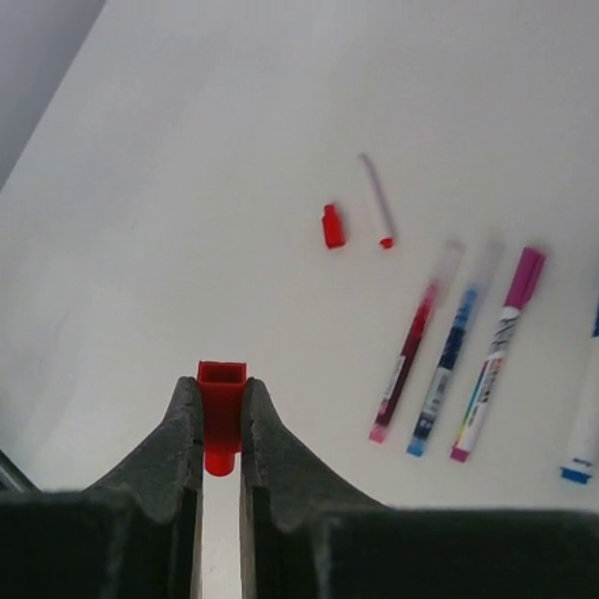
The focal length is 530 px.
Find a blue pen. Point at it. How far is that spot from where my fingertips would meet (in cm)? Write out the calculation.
Where the fingertips would meet: pixel (225, 386), depth ~ 14.9 cm
Blue pen: pixel (474, 295), depth ~ 33.8 cm
Forward = object depth - fingertip depth = 33.8 - 14.9 = 18.9 cm
Right of the fingertips ~ 15.7 cm
Down from the fingertips ~ -3.6 cm
Straight-line distance = sqrt(forward**2 + right**2 + down**2) = sqrt(18.9**2 + 15.7**2 + (-3.6)**2) = 24.8 cm
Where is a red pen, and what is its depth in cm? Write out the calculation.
Position in the image: (450, 258)
Edges: (372, 440), (456, 244)
Apparent size = sqrt((456 - 372)**2 + (440 - 244)**2) = 213 px
Actual size ~ 14.4 cm
Distance from the camera = focal length * actual size / apparent size = 530 * 14.4 / 213 = 35.8 cm
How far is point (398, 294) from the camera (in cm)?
37.0
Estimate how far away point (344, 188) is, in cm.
41.7
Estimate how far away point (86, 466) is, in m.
0.467
